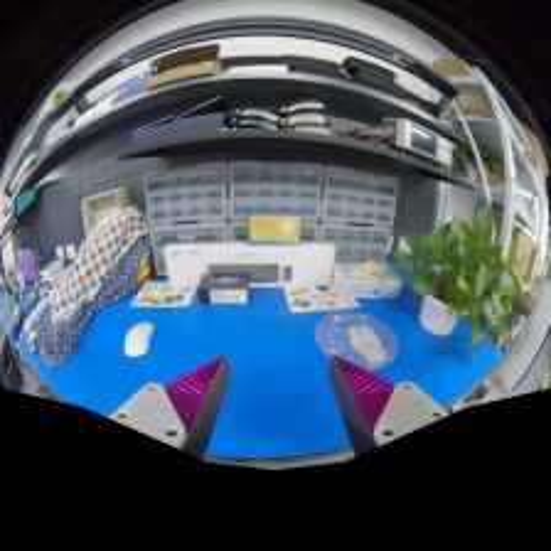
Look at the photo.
**whats closer to the camera the spot at pixel [407, 222] or the spot at pixel [247, 168]**
the spot at pixel [247, 168]

**From the camera, how far is the spot at pixel [330, 323]?**
approx. 51.9 cm

**How far from the camera would you say the spot at pixel [269, 387] is?**
approx. 35.9 cm

**Depth estimate for the spot at pixel [402, 198], please.**
approx. 79.0 cm

**Depth of the spot at pixel [222, 188] from the viewer?**
approx. 59.5 cm

**How much is the distance from the spot at pixel [244, 183] to the spot at pixel [269, 387]?**
approx. 53.8 cm

**What's the distance to the spot at pixel [244, 183] from the camera position?**
approx. 59.2 cm

